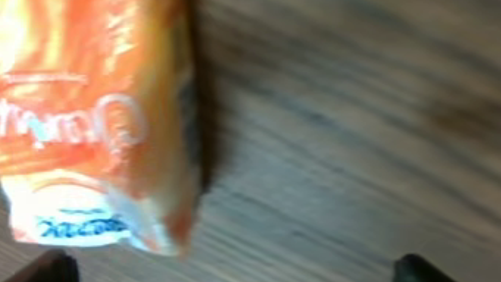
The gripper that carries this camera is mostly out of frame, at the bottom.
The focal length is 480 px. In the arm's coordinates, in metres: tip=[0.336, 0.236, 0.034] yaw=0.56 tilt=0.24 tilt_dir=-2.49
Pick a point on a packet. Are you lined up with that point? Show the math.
Packet: at (62, 15)
Spot straight below the gripper: (281, 168)
Gap right in the image ≈ -0.040 m
Gap up in the image ≈ 0.047 m
Image right, in the arm's axes = (cos(yaw), sin(yaw)) = (cos(0.56), sin(0.56)) = (0.847, 0.531)
Image up, in the arm's axes = (-sin(yaw), cos(yaw)) = (-0.531, 0.847)
Move = gap right × image right + gap up × image up = -0.040 × (0.847, 0.531) + 0.047 × (-0.531, 0.847) = (-0.059, 0.019) m
New position = tip + move = (0.336, 0.236) + (-0.059, 0.019) = (0.277, 0.255) m
Length of the move = √((-0.059)² + 0.019²) = 0.062 m
Lined up (within 0.02 m)? 0.062 ≥ 0.02, so no
